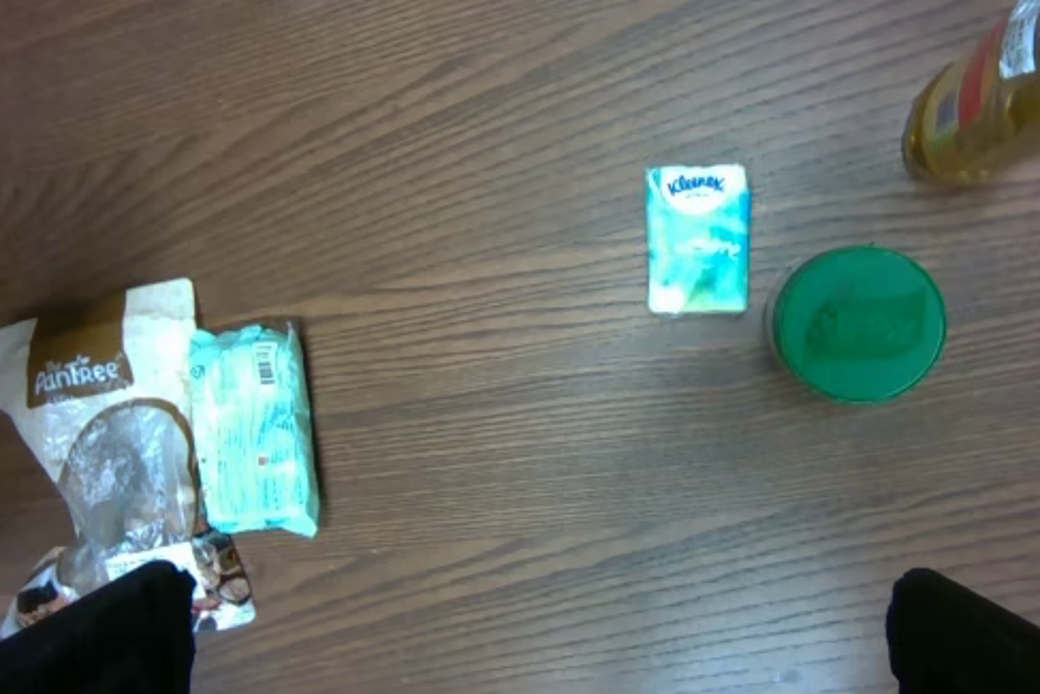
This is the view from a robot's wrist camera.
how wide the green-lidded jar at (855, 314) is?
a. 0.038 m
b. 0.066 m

b. 0.066 m

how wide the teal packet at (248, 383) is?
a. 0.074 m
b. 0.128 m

a. 0.074 m

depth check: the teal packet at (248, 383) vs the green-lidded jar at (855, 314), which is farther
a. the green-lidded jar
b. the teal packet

b. the teal packet

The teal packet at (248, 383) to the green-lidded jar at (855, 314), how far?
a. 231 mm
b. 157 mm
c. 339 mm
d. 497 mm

c. 339 mm

